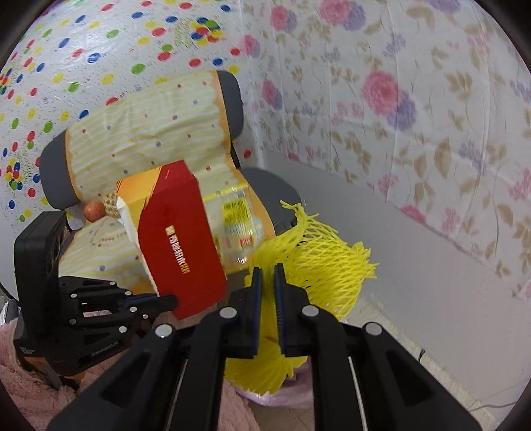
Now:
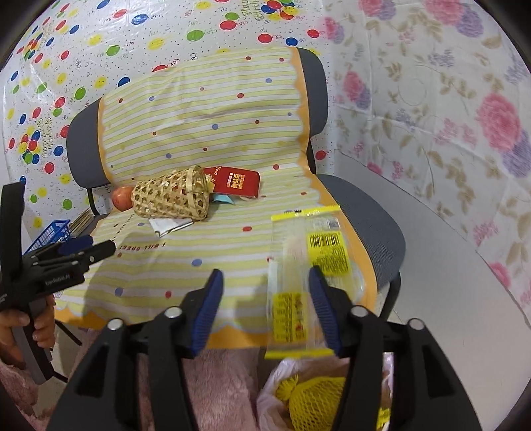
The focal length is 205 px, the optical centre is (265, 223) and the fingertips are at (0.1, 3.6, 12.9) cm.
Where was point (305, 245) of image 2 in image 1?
[221, 210]
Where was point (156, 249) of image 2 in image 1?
[126, 235]
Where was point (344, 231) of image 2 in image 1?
[247, 197]
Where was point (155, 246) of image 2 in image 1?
[124, 233]
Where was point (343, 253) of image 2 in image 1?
[245, 210]
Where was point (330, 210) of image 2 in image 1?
[241, 188]
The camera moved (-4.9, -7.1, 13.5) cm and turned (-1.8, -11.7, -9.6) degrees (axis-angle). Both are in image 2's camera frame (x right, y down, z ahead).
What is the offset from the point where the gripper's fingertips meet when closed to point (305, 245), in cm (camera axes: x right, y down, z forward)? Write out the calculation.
Match in image 1: (221, 210)
Lens distortion: small
Corrected for the turn = (221, 210) rotated by (1.8, 11.7, 9.6) degrees = (267, 200)
Shift in y = 200 − 245 = -45 px
Pixels from centre = 200 − 223 = -23 px
Depth = (focal length × move down − pixels from centre × move ahead) ÷ shift = (205 × (-7.1) − (-23) × 13.5) ÷ (-45) = (-1455.5 − (-310.5)) ÷ (-45) = -1145 ÷ (-45) = 25.4 cm
Right of the camera ≈ 5.2 cm
Down from the camera ≈ 2.7 cm
From the fingertips = (right, down, depth) − fingertips = (5.2, 2.7, 25.4) − (0.1, 3.6, 12.9) = (5.1, -0.9, 12.5) cm
Between the fingers? no
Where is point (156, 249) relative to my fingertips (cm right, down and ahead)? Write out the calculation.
Match in image 1: (126, 235)
Lens distortion: too large to triangulate
Depth by eye ≈ 28.6 cm
Right of the camera ≈ -16.9 cm
Down from the camera ≈ 4.0 cm
From the fingertips = (right, down, depth) − fingertips = (-16.9, 4.0, 28.6) − (0.1, 3.6, 12.9) = (-17.0, 0.4, 15.7) cm
Between the fingers? no
